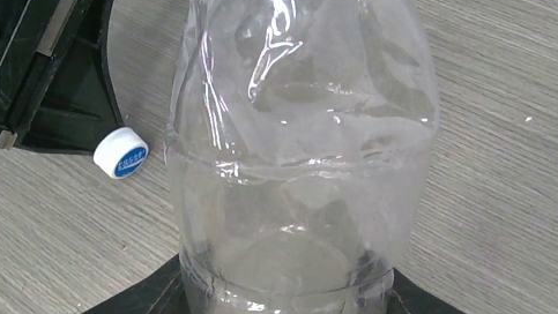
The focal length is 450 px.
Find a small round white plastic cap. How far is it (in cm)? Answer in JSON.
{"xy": [121, 152], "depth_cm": 26.2}
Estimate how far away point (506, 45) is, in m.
0.267
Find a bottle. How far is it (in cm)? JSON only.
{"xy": [304, 118], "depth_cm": 13.9}
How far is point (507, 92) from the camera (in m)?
0.260
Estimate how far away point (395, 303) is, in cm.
9.8
